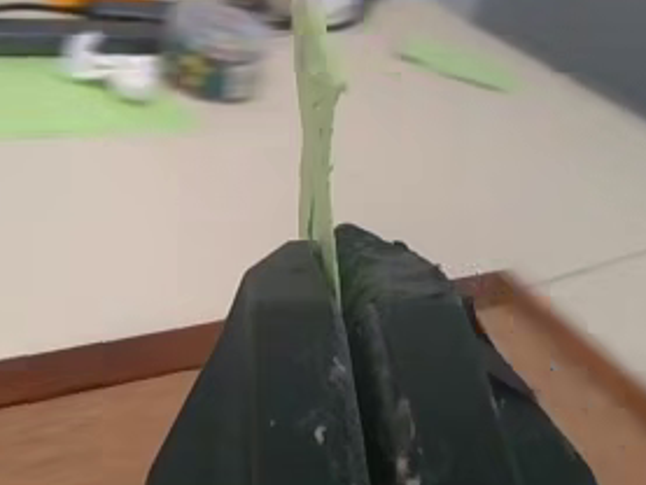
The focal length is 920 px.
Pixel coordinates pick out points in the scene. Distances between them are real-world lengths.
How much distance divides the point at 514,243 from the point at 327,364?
0.405 meters

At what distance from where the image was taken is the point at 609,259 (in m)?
0.479

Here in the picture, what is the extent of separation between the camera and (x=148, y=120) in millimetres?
465

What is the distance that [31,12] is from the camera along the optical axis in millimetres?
534

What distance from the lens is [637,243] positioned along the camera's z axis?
507 millimetres

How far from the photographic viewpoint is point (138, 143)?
44.0 centimetres

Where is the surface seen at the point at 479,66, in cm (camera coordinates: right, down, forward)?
(11.7, -13.3, 69.8)

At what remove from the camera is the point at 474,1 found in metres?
0.920

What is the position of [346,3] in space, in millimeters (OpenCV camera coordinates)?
(17, -178, 678)

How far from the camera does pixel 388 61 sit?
64.5cm

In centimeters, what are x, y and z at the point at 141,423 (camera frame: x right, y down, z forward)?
(-5.4, 5.4, 27.4)

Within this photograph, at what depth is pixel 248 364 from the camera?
0.069 m

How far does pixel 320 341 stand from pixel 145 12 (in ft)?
1.724

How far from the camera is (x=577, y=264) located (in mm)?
463
